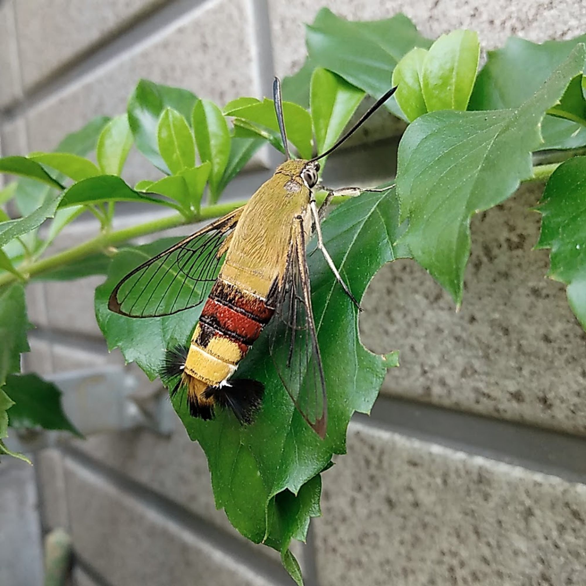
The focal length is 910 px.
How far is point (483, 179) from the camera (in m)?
0.086
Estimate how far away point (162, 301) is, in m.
0.123
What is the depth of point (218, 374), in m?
0.112
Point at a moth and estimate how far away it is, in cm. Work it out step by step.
Position in the image: (246, 291)
Edge pixels: (199, 415), (389, 89)
Apparent size = sqrt((389 - 199)^2 + (415 - 89)^2) = 377 px
Real size: about 4.7 cm
Depth = focal length * real size / apparent size = 910 * 4.7 / 377 = 11.3 cm
